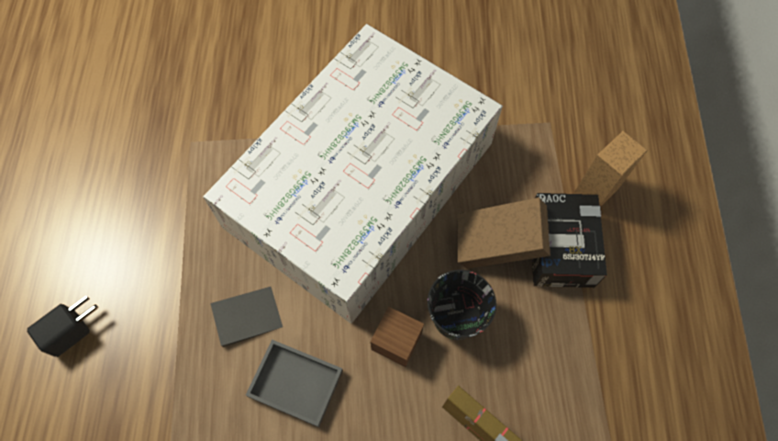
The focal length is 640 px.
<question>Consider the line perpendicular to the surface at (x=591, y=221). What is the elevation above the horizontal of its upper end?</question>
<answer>90 deg</answer>
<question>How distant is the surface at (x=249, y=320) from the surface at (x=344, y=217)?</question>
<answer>5.4 in</answer>
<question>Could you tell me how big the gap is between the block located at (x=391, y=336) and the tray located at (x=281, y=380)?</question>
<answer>1.2 in</answer>
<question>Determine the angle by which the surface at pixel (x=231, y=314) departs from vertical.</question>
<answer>82 deg</answer>
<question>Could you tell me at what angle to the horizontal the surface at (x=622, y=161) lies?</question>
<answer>0 deg</answer>
